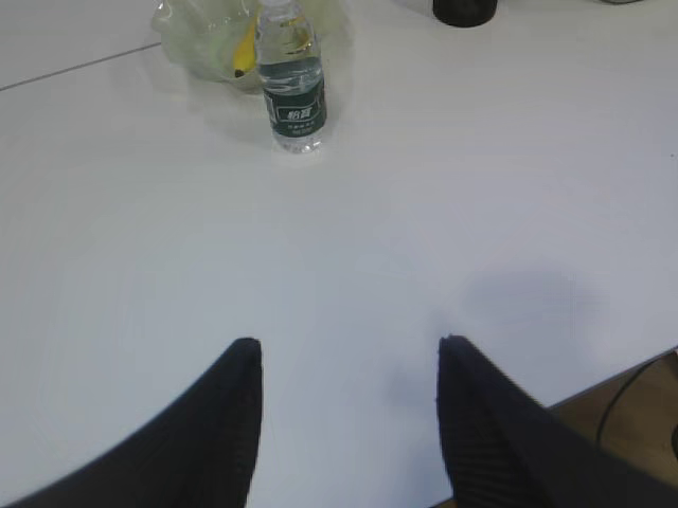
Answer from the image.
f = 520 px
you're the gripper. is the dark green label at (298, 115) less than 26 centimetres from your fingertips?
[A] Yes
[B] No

B

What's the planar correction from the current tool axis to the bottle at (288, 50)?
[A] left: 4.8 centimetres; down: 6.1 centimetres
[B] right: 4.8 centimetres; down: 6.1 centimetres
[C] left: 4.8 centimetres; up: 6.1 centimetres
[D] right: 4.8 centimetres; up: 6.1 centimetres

C

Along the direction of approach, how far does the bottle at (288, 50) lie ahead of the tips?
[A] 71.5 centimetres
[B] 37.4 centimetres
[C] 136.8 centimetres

B

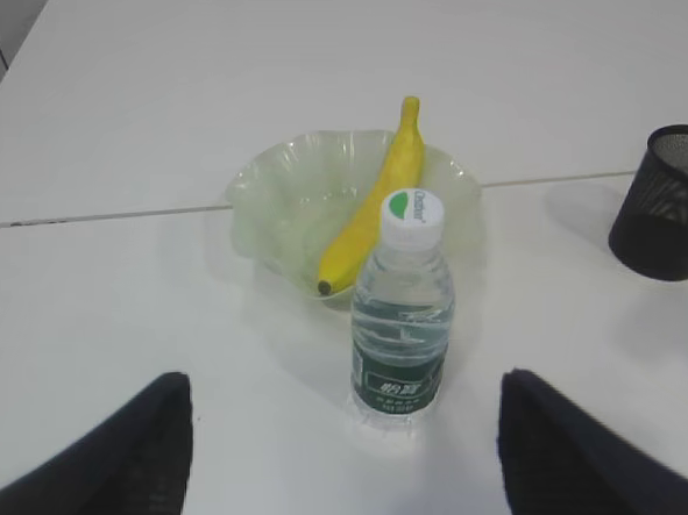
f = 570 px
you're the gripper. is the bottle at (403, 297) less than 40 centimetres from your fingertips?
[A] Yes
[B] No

A

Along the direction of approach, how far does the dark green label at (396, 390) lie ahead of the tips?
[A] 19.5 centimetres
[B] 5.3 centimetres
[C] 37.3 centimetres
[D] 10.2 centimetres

A

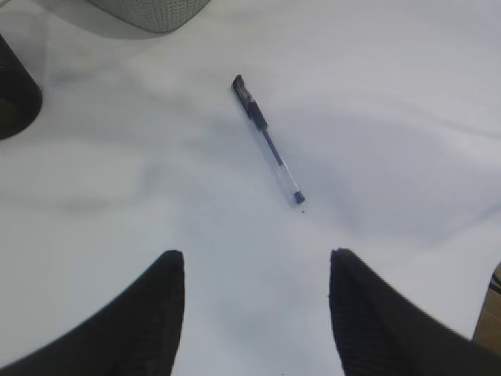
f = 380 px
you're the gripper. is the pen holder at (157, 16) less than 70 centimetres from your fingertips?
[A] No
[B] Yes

B

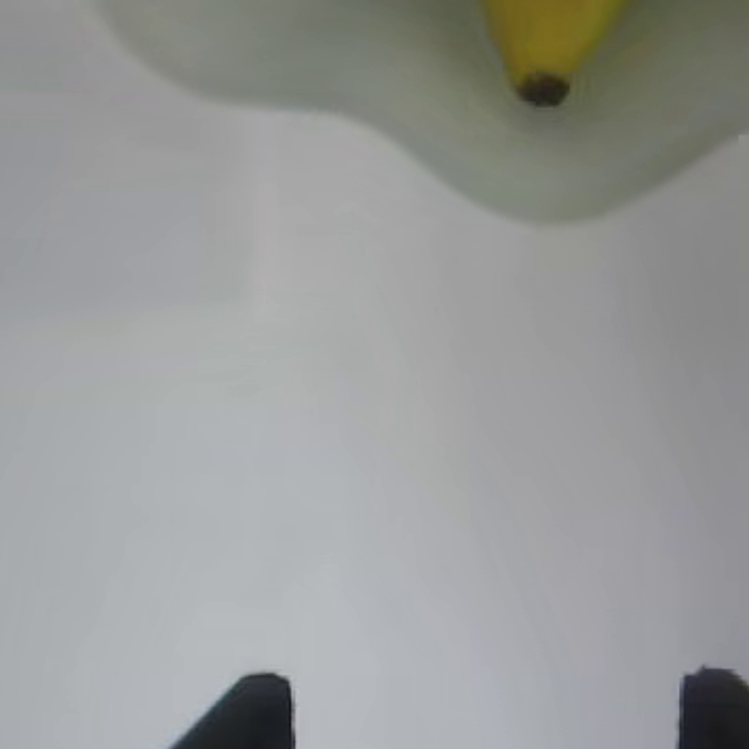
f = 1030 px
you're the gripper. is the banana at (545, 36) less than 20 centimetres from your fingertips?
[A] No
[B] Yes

B

